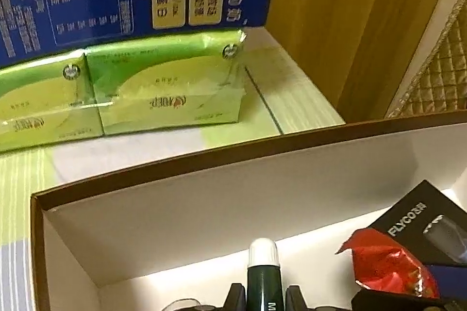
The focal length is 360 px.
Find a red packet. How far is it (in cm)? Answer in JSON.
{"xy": [384, 265], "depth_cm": 16.3}
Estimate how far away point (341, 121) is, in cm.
37.0
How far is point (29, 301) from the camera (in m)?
0.220
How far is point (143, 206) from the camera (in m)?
0.179
